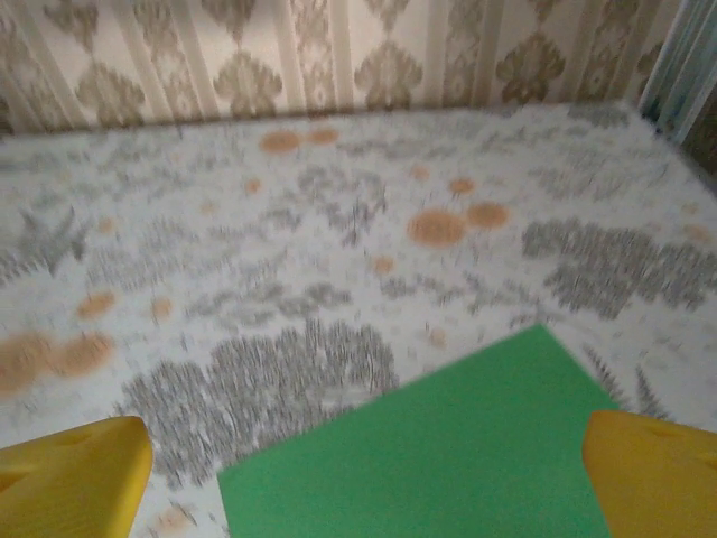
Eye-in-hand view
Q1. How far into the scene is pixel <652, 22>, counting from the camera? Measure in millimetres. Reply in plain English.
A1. Along the camera's viewing axis, pixel <652, 22> is 408 mm out.

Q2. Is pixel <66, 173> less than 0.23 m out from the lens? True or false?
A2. False

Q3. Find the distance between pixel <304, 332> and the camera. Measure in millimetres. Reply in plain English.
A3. Pixel <304, 332> sits 263 mm from the camera.

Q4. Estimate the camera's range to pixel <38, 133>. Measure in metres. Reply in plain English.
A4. The distance from the camera to pixel <38, 133> is 0.463 m.

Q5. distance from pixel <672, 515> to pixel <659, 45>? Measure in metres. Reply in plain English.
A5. As the crow flies, pixel <672, 515> to pixel <659, 45> is 0.498 m.

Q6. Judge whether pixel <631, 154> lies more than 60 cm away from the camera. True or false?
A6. False

